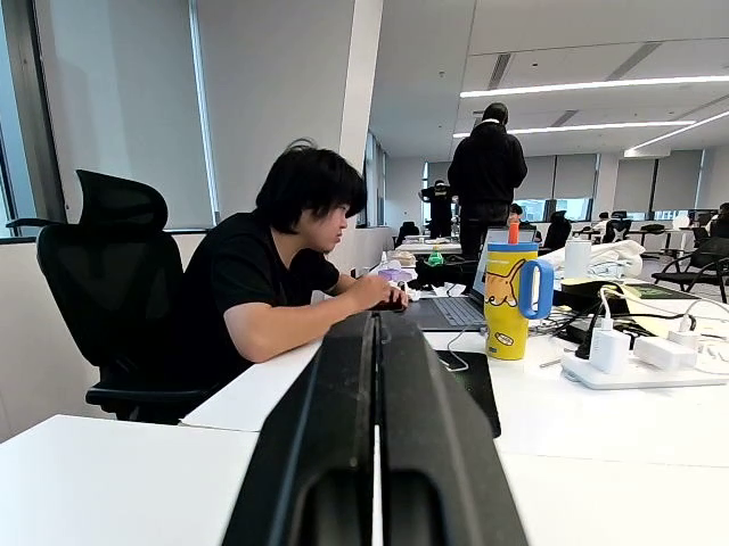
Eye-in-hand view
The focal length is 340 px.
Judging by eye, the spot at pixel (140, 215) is thirty-nine inches from the camera.
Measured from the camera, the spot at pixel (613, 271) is fifty-four inches away.
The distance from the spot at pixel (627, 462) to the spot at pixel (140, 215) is forty-seven inches.
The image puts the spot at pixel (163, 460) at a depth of fourteen inches.
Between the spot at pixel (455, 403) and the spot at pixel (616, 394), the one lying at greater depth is the spot at pixel (616, 394).
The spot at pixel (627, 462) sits fourteen inches from the camera.
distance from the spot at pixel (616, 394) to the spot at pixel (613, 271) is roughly forty-four inches
